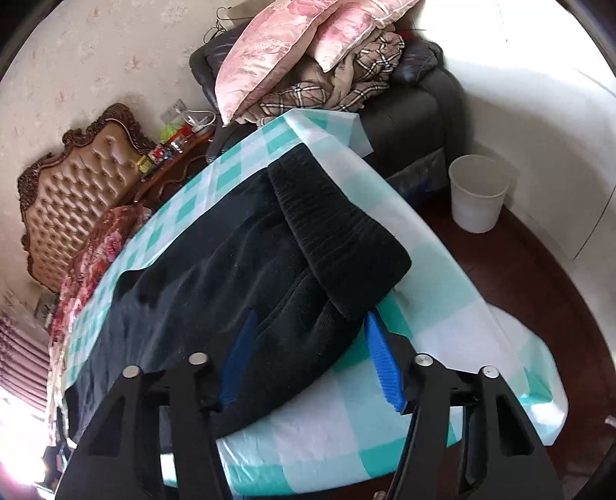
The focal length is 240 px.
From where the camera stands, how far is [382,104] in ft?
1.941

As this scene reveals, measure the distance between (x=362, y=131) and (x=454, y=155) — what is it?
42.8 centimetres

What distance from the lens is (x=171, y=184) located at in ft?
3.307

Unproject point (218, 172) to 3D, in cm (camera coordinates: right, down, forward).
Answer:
(-18.5, -16.6, 43.5)

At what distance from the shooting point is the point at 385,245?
0.446 feet

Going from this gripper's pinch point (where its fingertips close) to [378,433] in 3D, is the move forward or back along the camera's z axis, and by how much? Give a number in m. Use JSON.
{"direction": "back", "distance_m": 0.023}

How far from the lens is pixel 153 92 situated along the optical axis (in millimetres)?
942

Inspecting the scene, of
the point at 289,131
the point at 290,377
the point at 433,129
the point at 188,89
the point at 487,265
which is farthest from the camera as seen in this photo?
the point at 188,89

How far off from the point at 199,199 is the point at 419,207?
0.857m

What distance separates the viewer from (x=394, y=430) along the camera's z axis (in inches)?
4.05

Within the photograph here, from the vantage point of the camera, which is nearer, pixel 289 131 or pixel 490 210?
pixel 289 131

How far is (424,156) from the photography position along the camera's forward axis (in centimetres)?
68.6

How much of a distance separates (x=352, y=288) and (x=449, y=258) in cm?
8.0

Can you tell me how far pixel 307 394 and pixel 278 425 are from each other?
0.108 ft

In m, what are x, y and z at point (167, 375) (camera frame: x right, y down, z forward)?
(-0.051, 0.043, 0.065)

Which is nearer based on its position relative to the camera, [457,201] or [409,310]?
[409,310]

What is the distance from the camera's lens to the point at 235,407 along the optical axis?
13.5cm

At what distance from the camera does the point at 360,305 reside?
127 mm

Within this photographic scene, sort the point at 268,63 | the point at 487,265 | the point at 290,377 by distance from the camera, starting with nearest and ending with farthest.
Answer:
the point at 290,377, the point at 268,63, the point at 487,265

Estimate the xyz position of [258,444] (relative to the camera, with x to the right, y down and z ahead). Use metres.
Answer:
(-0.037, 0.140, 0.130)

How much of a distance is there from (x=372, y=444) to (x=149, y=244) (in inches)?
20.81

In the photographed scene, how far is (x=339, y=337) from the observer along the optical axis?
0.132 metres

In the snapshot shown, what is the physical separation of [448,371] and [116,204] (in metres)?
1.862

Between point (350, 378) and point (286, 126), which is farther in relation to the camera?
point (286, 126)

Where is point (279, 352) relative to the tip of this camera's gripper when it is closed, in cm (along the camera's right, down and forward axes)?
(-2.0, 2.5, 1.0)

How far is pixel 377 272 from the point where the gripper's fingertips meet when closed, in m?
0.046

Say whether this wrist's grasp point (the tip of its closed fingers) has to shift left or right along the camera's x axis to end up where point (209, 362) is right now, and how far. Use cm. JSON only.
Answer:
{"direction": "left", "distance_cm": 3.7}
